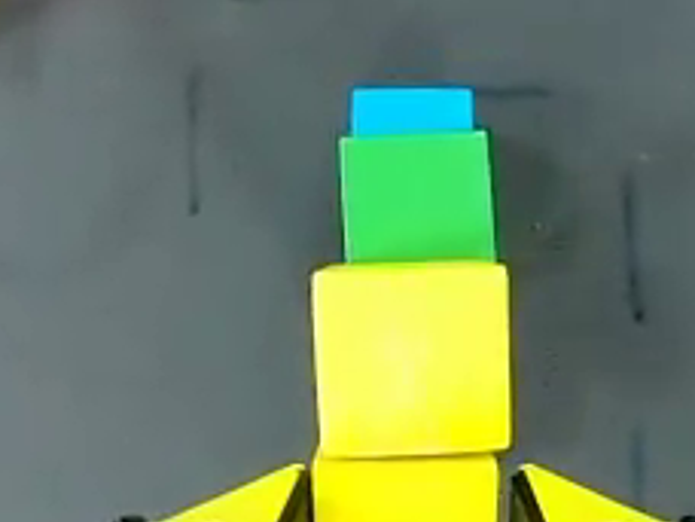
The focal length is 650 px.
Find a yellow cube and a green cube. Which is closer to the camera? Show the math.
Yellow cube: pixel (409, 337), depth ≈ 9.7 cm
Green cube: pixel (419, 203), depth ≈ 12.8 cm
Comparison: 9.7 < 12.8
Answer: yellow cube
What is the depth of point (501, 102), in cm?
18.9
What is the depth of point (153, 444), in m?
0.181
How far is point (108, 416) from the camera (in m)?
0.180
